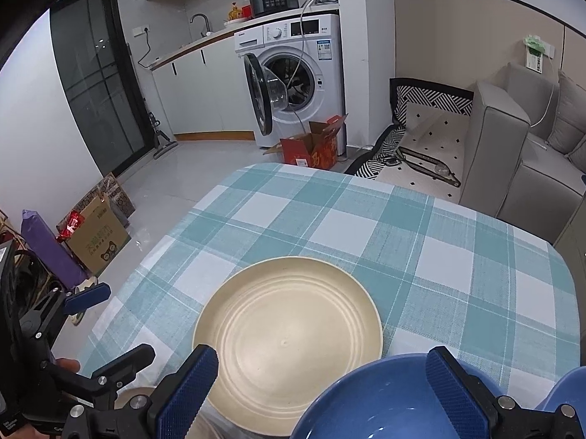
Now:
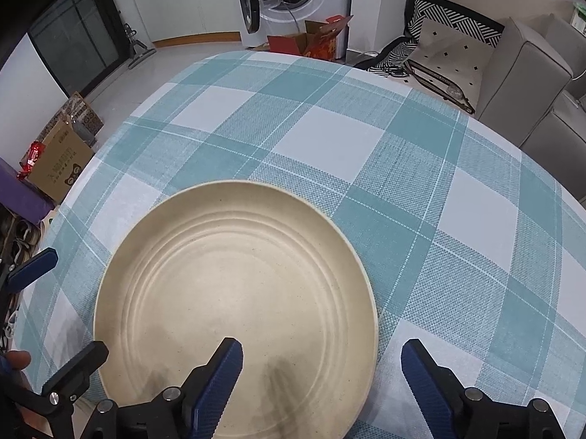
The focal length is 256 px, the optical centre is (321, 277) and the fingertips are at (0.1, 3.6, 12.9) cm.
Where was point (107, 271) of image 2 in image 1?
[201, 314]
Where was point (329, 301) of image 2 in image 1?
[354, 322]
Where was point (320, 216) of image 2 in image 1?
[346, 274]
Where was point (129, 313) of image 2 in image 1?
[219, 341]
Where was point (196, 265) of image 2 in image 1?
[268, 310]
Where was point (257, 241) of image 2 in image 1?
[308, 293]
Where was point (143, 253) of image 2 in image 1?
[228, 303]
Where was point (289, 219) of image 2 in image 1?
[327, 279]
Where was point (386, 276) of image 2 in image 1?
[385, 305]
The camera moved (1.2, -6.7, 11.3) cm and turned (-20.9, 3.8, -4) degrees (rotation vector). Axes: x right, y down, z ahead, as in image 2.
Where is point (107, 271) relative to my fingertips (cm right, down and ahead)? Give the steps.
Match in image 1: (201, 314)
Lens distortion: too large to triangulate
Depth ≈ 14.0 cm
Right of the camera ≈ -16.0 cm
Down from the camera ≈ -0.5 cm
From the fingertips = (right, down, depth) - fingertips = (-16.0, -0.5, 14.0) - (0.1, 3.6, 12.9) = (-16.1, -4.1, 1.1) cm
Is that point where the fingertips would close? no
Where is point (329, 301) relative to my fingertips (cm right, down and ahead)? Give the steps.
Match in image 1: (354, 322)
Lens distortion: small
Corrected for the turn = (354, 322) rotated by (20.9, -3.8, 4) degrees = (337, 229)
Shift in y = 229 - 301 = -72 px
Pixels from centre = 229 - 277 = -48 px
Depth = (focal length · move down - pixels from centre · move ahead) / shift = (256 · (-6.7) - (-48) · 11.3) / (-72) = (-1715.2 - (-542.4)) / (-72) = -1172.8 / (-72) = 16.3 cm
Right of the camera = (x - centre x) · depth / focal length = (329 - 321) · 16.3 / 256 = 0.5 cm
Down from the camera = (y - centre y) · depth / focal length = (301 - 277) · 16.3 / 256 = 1.5 cm
From the fingertips = (right, down, depth) - fingertips = (0.5, 1.5, 16.3) - (0.1, 3.6, 12.9) = (0.4, -2.1, 3.4) cm
Is that point where the fingertips would close? no
